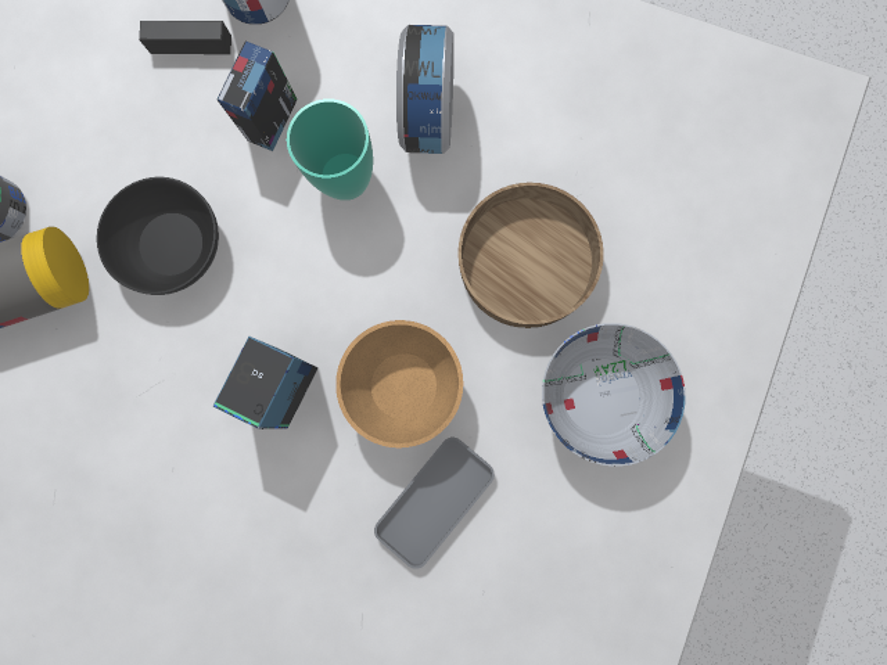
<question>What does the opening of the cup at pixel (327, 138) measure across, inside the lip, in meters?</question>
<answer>0.050 meters</answer>
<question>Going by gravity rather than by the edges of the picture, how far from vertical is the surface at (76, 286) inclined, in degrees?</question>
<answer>0°</answer>
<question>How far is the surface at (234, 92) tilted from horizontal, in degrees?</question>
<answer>0°</answer>
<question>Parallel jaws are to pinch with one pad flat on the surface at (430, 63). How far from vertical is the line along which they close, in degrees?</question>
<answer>1°</answer>
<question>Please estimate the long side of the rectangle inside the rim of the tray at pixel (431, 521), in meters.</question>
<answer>0.086 meters</answer>
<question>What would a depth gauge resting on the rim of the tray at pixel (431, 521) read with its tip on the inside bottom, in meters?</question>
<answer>0.008 meters</answer>
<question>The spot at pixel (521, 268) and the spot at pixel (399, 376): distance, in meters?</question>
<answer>0.119 meters</answer>
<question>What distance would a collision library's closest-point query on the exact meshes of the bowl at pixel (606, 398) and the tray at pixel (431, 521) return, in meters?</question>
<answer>0.053 meters</answer>
